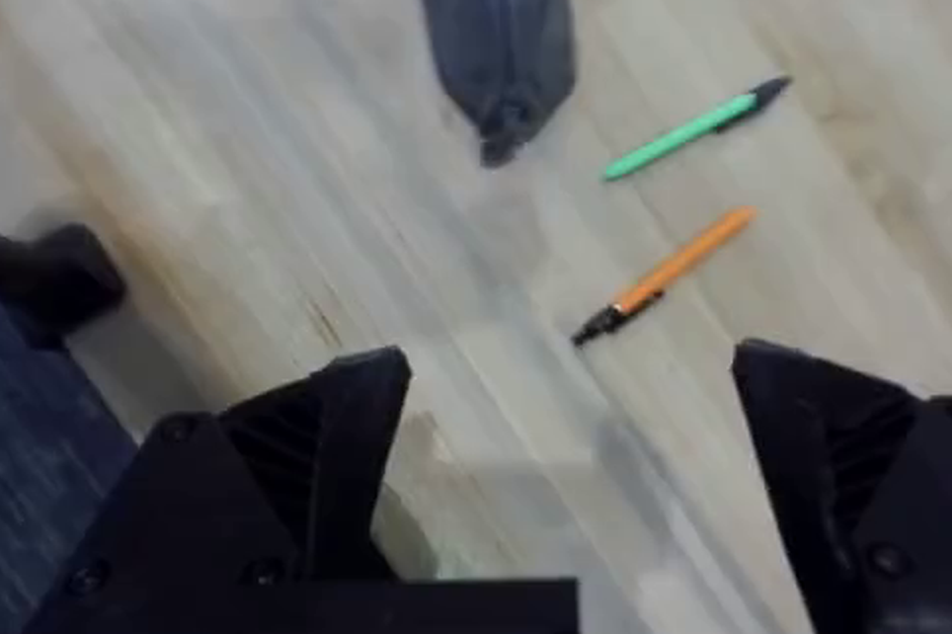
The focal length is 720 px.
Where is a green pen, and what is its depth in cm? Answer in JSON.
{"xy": [753, 99], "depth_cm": 47.0}
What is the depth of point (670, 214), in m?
0.458
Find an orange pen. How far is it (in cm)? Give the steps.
Pixel: (644, 293)
Edges: (575, 345), (753, 210)
Apparent size = sqrt((753 - 575)^2 + (345 - 210)^2) = 223 px
Actual size: about 14.5 cm
Depth = focal length * actual size / apparent size = 720 * 14.5 / 223 = 46.8 cm
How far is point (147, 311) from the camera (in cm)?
38.7
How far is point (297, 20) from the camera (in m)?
0.419
